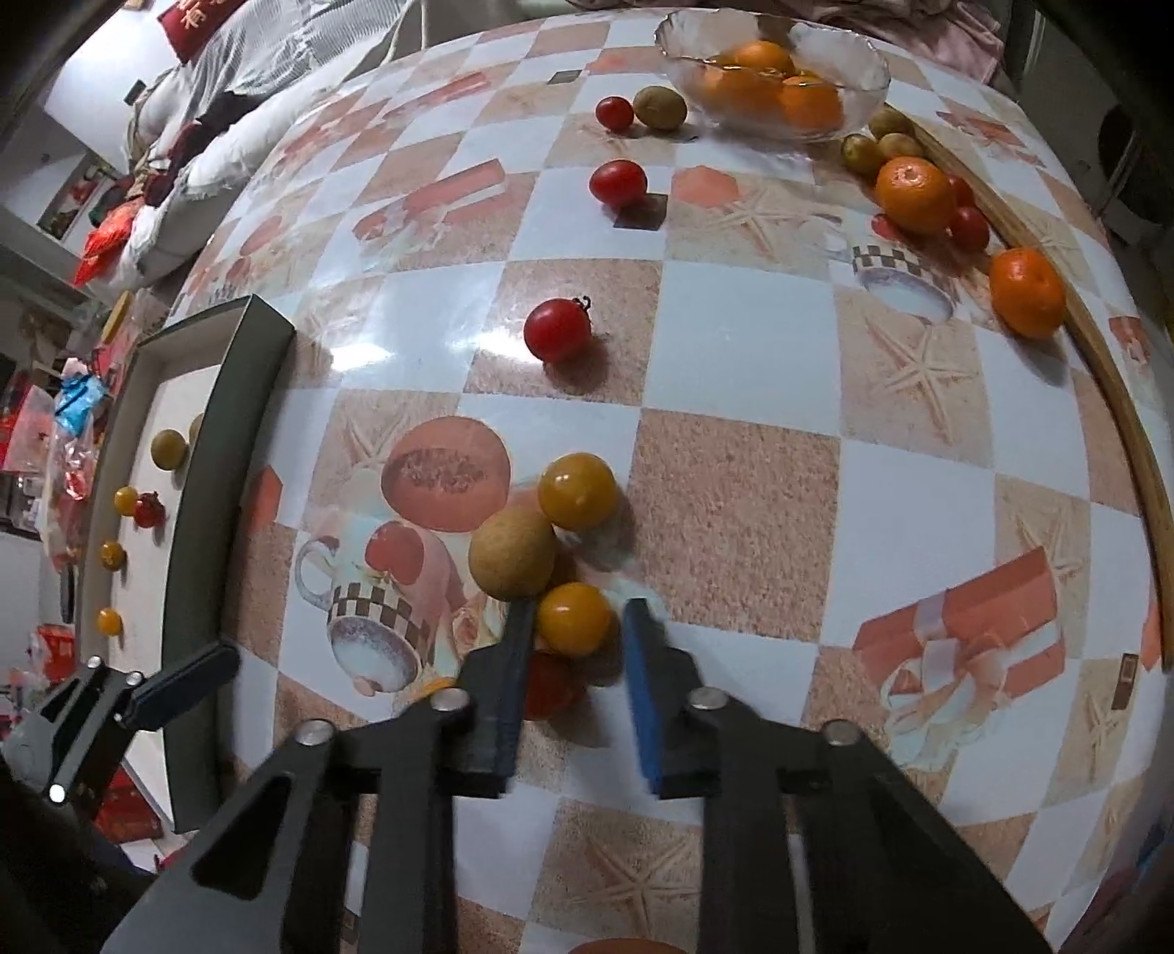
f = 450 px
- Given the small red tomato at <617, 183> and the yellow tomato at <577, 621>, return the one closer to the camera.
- the yellow tomato
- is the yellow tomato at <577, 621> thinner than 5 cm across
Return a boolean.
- true
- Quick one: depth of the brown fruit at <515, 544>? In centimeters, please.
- ~11.9 cm
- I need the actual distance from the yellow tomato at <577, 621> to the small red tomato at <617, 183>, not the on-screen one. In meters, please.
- ~0.162 m
